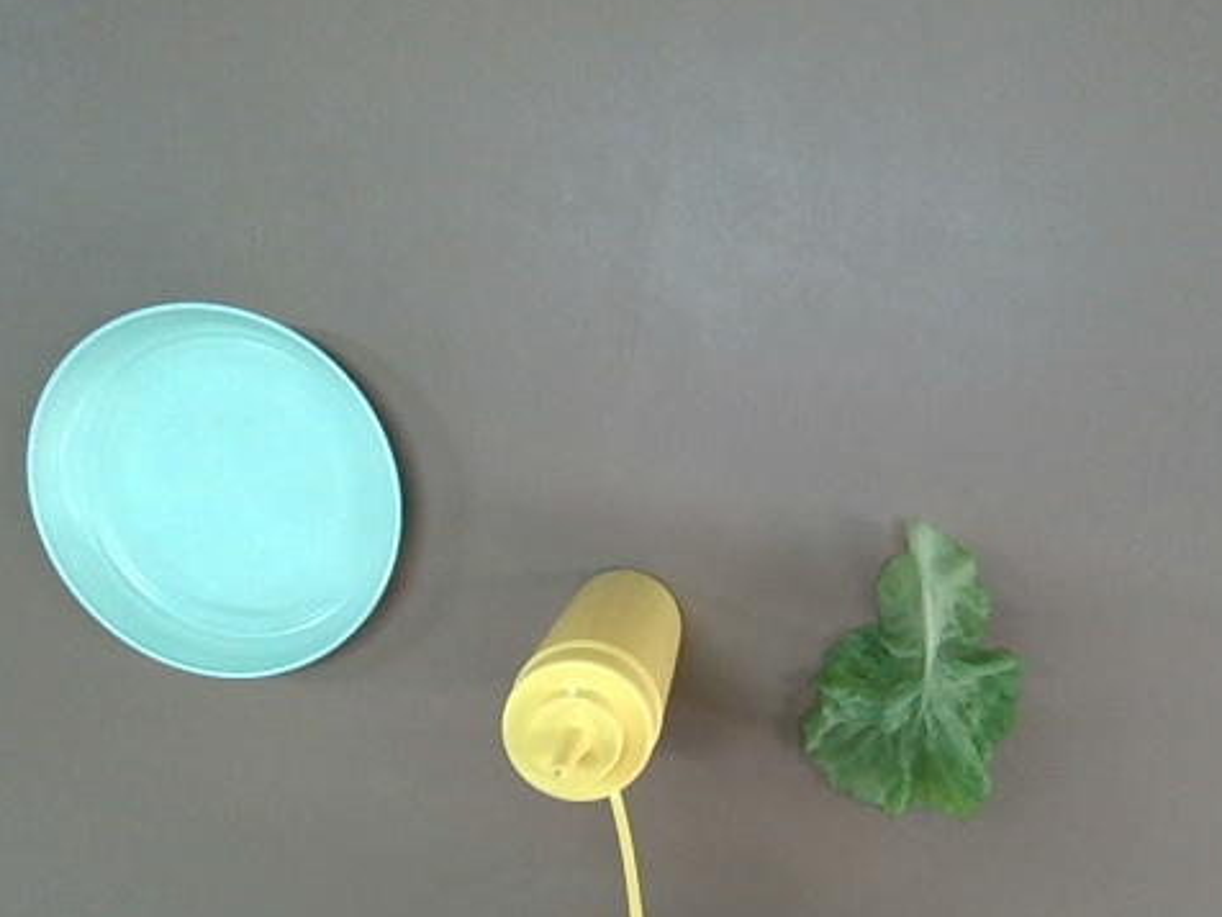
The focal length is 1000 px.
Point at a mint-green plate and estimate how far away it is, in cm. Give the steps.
Pixel: (211, 473)
Edge pixels: (29, 490), (399, 490)
Span in the image = 399 - 29 = 370 px
Real span: about 19.5 cm
Distance from the camera = focal length * real span / span in the image = 1000 * 19.5 / 370 = 52.7 cm
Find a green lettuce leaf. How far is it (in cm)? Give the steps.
Pixel: (915, 710)
Edge pixels: (867, 803), (977, 585)
Span in the image = sqrt((977 - 867)^2 + (803 - 585)^2) = 244 px
Real span: about 14.1 cm
Distance from the camera = focal length * real span / span in the image = 1000 * 14.1 / 244 = 57.8 cm
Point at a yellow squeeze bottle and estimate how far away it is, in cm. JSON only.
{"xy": [584, 712], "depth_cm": 39.1}
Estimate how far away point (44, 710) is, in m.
0.579
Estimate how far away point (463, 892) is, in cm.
60.3
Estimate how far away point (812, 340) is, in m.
0.521
